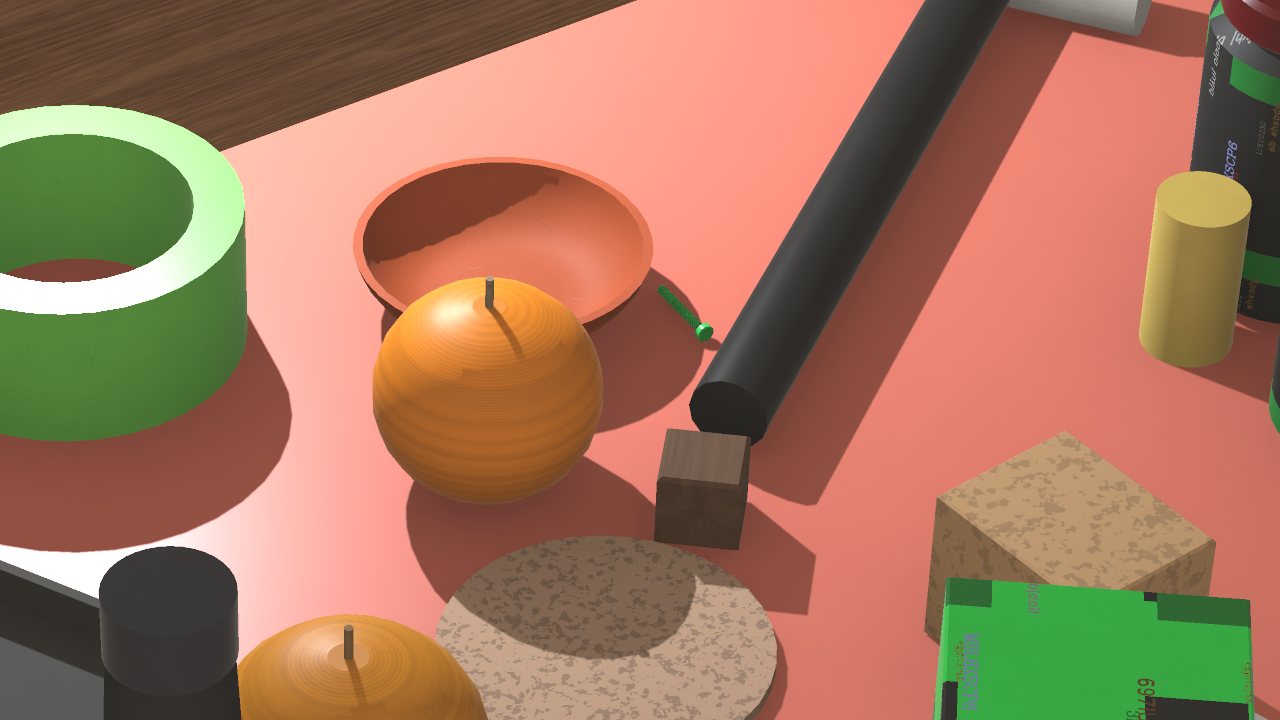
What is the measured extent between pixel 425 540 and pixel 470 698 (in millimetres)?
144

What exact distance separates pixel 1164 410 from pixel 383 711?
0.325m

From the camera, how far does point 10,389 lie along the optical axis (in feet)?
4.734

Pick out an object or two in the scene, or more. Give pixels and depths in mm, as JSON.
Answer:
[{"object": "cube", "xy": [702, 489], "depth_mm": 1410}, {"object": "bowl", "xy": [505, 235], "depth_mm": 1533}]

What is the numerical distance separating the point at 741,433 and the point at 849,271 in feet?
0.262

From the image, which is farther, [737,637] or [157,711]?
[737,637]

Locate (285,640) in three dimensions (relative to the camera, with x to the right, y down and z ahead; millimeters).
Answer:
(-94, 74, 1285)

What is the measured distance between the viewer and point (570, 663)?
1376mm

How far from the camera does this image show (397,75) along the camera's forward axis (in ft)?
10.008

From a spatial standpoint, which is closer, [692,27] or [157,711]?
[157,711]

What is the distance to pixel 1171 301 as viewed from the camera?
58.56 inches

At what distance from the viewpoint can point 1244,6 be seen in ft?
4.786

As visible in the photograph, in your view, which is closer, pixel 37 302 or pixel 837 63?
pixel 37 302

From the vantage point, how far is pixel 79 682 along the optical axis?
1.364 metres

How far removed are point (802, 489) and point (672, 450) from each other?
49 mm

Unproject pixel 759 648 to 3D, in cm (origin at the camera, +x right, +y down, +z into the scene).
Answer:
(3.4, 8.2, 138.4)

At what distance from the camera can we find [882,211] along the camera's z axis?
60.30 inches

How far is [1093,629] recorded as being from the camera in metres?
1.089
